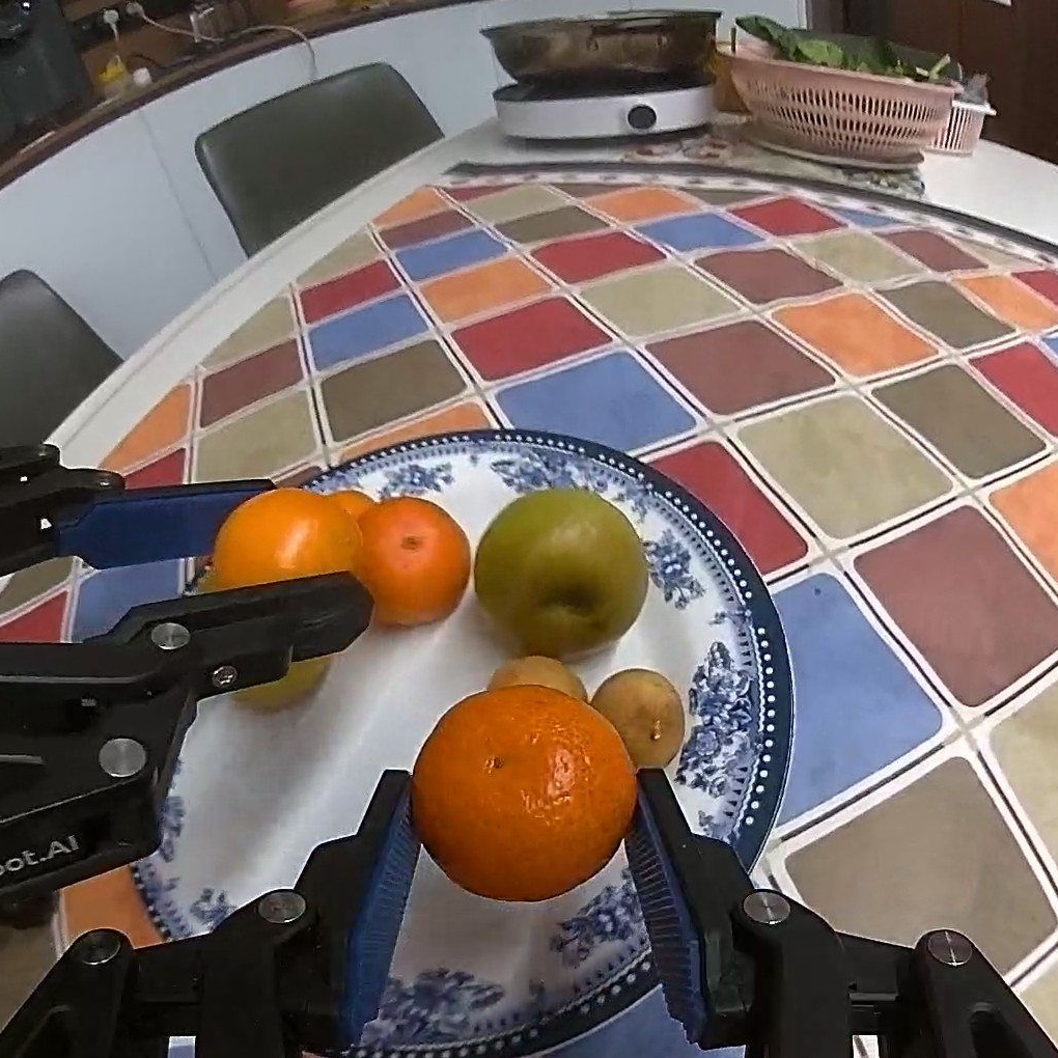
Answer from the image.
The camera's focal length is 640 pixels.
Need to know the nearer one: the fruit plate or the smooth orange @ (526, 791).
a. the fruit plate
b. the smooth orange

b

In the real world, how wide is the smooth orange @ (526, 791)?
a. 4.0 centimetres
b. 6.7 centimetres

a

